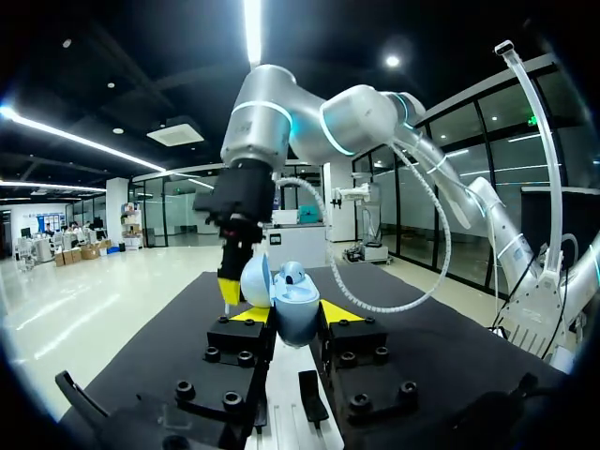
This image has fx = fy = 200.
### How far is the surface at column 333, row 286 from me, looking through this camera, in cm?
Somewhere near 56.0 centimetres.

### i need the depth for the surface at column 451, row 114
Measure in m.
Roughly 1.847 metres from the viewpoint.

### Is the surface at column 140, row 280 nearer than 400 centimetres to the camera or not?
yes

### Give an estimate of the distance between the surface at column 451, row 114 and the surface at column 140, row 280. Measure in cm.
Straight line: 518.6 centimetres.

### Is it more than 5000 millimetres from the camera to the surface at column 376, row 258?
no

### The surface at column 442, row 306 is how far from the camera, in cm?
35.1 centimetres from the camera.

